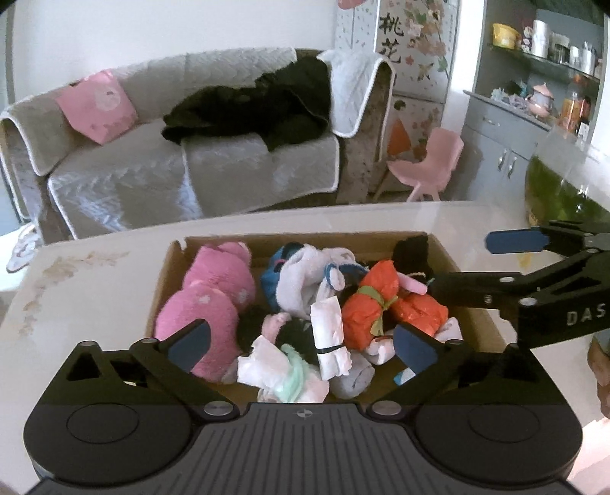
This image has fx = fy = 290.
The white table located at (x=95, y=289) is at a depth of 31.0 centimetres.
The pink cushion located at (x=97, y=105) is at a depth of 90.6 centimetres.
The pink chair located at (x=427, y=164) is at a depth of 133.8 centimetres.
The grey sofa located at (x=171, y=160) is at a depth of 90.4 centimetres.
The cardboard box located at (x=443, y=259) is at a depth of 32.5 centimetres.
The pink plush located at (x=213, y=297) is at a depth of 23.0 centimetres.
